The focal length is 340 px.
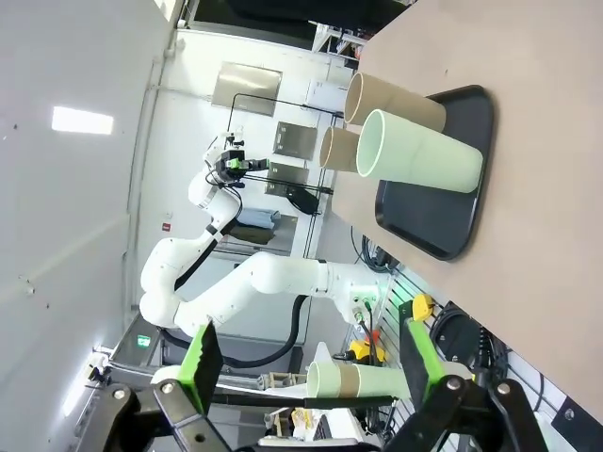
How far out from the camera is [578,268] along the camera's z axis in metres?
0.250

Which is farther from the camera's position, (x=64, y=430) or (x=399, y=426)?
(x=64, y=430)

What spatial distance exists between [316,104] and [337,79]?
0.559 meters

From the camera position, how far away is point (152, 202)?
4104mm

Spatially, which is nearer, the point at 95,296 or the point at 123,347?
the point at 95,296

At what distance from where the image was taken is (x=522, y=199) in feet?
1.116

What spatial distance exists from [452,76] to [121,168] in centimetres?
365.4

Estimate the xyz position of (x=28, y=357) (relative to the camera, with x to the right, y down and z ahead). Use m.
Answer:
(-2.019, 0.869, 1.816)

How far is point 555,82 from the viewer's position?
28.4 centimetres

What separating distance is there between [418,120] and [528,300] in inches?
12.92

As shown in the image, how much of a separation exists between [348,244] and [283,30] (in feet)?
9.584

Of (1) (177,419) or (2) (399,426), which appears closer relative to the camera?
(1) (177,419)

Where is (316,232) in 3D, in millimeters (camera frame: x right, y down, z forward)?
(163, -91, 4537)

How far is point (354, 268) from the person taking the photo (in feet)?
3.304

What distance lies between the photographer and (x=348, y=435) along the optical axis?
89.3cm

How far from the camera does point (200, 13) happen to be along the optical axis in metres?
3.802

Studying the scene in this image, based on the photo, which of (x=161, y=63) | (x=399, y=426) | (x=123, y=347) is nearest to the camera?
(x=399, y=426)

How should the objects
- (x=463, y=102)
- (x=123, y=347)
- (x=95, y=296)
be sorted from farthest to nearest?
(x=123, y=347)
(x=95, y=296)
(x=463, y=102)

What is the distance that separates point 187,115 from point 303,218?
6.643ft

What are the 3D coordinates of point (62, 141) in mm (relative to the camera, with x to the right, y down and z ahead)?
(-1832, -740, 2071)

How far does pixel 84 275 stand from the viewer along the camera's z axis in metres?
2.772

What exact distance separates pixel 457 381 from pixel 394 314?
0.845 metres

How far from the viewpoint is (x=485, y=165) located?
1.318ft
